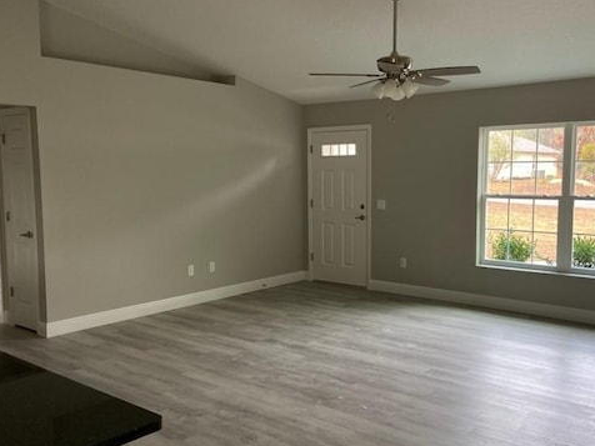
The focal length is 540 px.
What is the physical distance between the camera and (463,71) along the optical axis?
12.0 feet

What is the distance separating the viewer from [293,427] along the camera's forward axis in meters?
3.29

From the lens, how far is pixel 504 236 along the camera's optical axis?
6.07 metres

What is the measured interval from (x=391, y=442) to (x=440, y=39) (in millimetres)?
3471

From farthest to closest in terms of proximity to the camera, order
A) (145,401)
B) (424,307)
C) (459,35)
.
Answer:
(424,307) → (459,35) → (145,401)

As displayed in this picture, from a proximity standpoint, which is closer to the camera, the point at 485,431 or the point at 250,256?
the point at 485,431

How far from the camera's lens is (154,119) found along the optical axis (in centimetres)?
597

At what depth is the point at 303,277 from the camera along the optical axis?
26.0 feet

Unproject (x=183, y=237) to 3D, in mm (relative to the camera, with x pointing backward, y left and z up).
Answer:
(-6327, 1298, -172)

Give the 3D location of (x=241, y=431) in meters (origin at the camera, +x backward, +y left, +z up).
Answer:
(-3.26, 0.33, -1.24)

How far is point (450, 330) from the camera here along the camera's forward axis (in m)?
5.21

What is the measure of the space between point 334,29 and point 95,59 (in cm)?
250

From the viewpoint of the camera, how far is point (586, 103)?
5.29 meters

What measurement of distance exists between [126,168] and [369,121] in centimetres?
307

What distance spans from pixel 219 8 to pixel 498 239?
384cm

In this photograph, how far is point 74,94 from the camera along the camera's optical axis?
5.31 metres

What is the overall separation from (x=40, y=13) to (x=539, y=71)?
4.81 meters

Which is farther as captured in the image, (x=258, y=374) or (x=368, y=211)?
(x=368, y=211)

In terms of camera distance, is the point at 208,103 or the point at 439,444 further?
the point at 208,103

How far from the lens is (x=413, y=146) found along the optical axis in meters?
6.63

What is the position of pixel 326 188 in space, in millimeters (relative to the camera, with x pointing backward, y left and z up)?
(-7600, -415, 488)

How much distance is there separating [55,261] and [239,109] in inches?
112

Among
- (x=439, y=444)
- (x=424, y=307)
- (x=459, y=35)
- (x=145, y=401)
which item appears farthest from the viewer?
(x=424, y=307)
